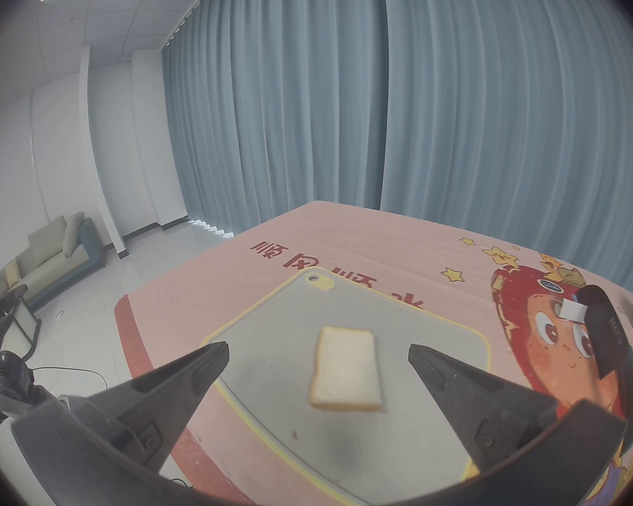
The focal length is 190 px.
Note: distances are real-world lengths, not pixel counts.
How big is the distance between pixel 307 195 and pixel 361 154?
1.597 feet

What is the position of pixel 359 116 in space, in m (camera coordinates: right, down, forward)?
(0.209, -0.680, 0.816)

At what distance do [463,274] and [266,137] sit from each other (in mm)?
1436

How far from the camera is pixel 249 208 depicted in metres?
1.725

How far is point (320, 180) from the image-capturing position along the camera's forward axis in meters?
1.153

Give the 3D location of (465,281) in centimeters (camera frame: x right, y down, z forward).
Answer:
(22.2, 4.3, 24.1)

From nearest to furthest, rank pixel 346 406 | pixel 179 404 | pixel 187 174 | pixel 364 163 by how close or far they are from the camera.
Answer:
pixel 179 404, pixel 346 406, pixel 364 163, pixel 187 174

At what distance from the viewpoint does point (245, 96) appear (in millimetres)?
1158

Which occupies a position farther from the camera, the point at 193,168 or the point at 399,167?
the point at 193,168

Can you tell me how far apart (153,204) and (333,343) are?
11.777 feet

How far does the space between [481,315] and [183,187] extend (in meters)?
3.333

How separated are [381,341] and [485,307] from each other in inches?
6.17

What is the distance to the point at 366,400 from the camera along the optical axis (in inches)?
4.68

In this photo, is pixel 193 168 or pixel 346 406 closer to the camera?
pixel 346 406

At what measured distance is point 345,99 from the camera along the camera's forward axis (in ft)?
2.661

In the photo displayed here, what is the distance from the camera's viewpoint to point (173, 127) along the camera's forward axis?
195.4 cm

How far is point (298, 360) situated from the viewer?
6.34 inches

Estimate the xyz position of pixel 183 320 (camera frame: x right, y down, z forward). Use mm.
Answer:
(-167, 84, 204)

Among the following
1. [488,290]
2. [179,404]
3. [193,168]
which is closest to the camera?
[179,404]

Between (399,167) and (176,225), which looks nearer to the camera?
(399,167)

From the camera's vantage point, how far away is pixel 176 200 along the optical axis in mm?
2606

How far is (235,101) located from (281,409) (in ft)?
6.084

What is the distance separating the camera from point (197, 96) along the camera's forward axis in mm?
1451
